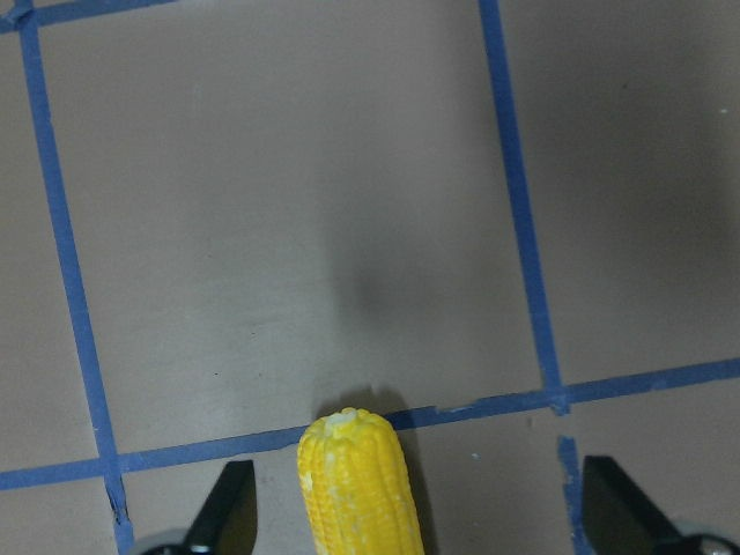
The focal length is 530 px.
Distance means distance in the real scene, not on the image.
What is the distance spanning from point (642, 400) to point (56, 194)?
0.291 metres

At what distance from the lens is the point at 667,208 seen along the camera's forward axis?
0.249 meters

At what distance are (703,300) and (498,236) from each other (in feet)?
0.332

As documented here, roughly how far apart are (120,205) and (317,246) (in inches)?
3.65

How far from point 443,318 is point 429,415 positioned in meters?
0.046

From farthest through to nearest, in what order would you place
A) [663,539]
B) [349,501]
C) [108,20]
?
[108,20] > [349,501] > [663,539]

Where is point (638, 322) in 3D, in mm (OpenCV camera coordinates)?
(123, 21, 250)

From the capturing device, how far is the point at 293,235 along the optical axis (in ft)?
0.815

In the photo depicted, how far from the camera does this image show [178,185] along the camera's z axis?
247mm

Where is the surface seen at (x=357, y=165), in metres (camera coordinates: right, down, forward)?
(-0.008, -0.051, 0.247)

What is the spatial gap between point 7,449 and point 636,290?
0.994 ft

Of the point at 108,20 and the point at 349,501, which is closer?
the point at 349,501

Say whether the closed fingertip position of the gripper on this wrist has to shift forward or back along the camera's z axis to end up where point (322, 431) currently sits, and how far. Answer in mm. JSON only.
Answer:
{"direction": "forward", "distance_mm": 69}

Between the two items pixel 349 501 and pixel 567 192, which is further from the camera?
pixel 567 192

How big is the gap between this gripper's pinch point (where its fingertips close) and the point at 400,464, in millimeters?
74

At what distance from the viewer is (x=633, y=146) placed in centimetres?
24.8

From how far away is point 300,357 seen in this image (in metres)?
0.250

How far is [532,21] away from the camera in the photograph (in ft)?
0.806

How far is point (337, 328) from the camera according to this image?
0.249 metres

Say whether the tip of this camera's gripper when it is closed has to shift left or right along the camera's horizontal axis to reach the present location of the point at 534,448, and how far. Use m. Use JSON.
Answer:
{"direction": "right", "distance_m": 0.063}

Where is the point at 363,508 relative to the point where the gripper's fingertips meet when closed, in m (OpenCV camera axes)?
(-0.017, 0.035, 0.056)

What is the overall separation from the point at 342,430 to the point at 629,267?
151 mm

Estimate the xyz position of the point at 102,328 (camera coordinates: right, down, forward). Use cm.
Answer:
(-12.6, 2.4, 24.8)

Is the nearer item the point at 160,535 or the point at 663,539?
the point at 663,539

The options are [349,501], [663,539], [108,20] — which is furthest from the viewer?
[108,20]

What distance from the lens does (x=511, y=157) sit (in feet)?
0.821

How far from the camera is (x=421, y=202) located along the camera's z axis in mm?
248
